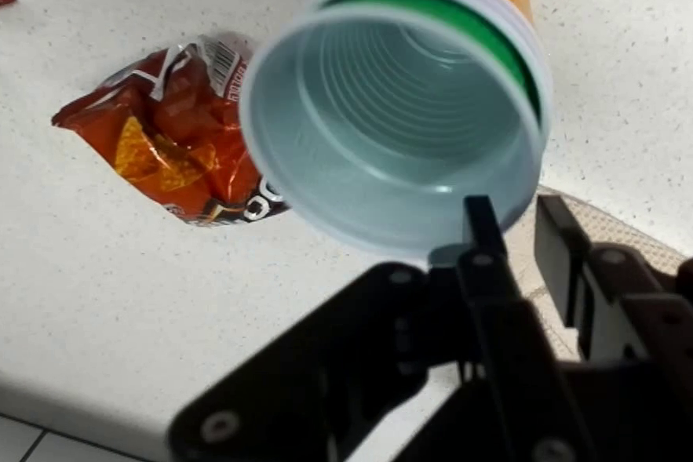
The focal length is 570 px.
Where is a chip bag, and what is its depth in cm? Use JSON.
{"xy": [156, 119], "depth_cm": 28.8}
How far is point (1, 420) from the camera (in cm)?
63.6
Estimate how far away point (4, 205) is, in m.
0.450
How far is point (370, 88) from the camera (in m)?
0.226
